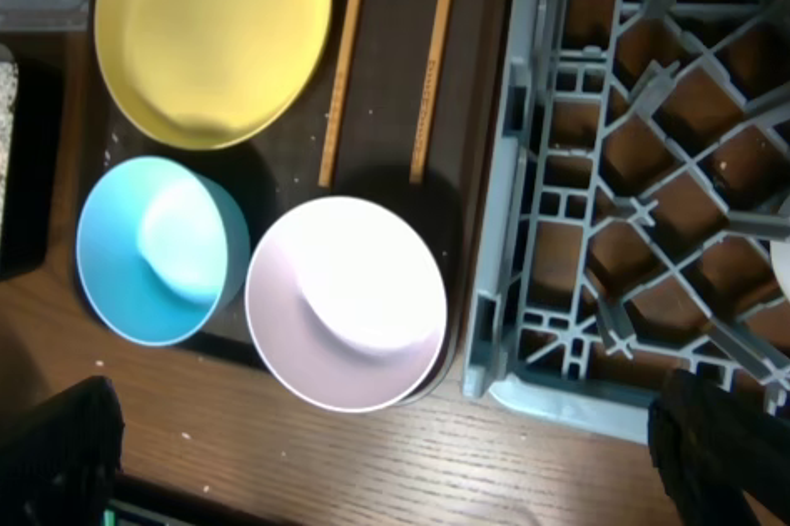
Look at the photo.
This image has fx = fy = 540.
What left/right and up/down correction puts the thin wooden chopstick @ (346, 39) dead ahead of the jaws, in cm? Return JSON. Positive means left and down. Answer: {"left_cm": 2.1, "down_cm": -3.5}
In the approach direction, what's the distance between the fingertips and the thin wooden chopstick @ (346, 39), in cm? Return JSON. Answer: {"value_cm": 28.4}
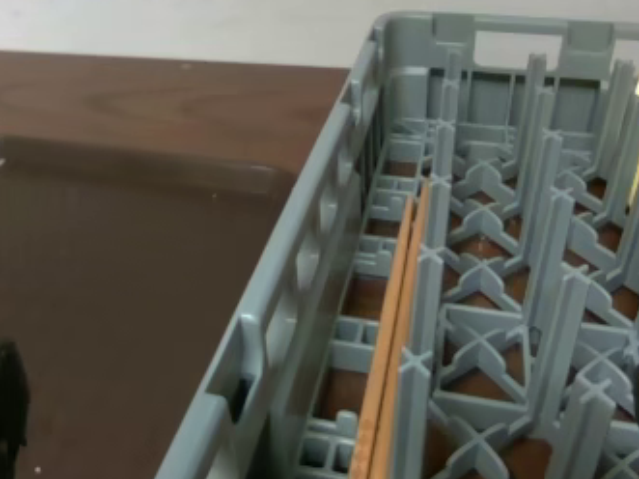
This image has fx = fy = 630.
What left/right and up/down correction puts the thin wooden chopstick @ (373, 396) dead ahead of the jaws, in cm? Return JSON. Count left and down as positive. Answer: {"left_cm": -2.1, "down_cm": 13.1}
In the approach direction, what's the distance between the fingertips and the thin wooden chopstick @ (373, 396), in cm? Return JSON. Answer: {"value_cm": 13.0}
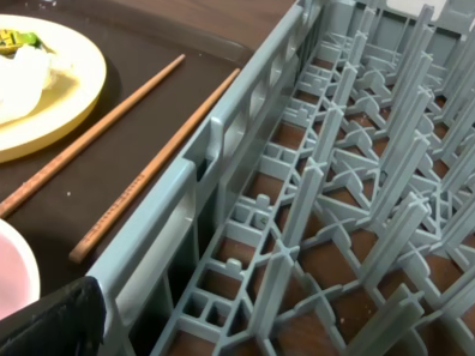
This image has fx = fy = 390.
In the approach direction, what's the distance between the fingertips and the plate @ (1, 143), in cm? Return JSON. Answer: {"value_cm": 18.4}
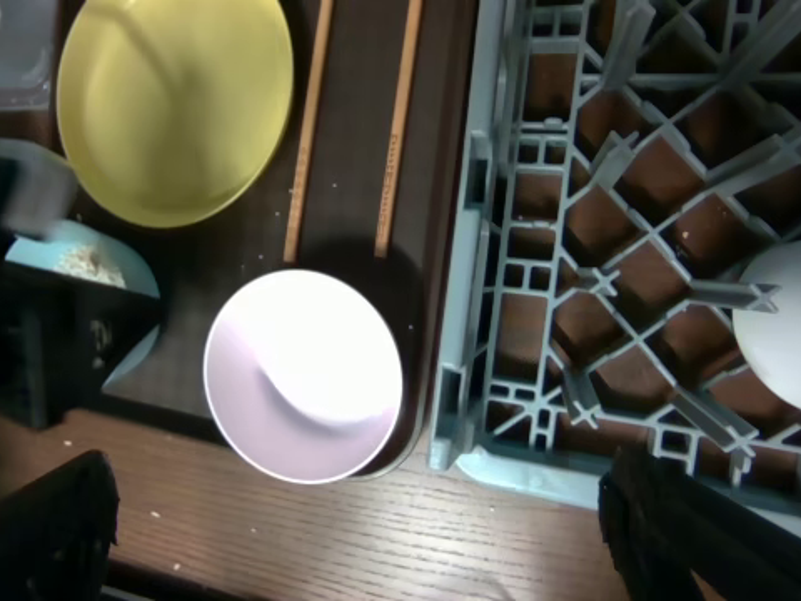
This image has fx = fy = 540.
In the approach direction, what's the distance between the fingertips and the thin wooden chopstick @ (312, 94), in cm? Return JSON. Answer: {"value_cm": 28.8}
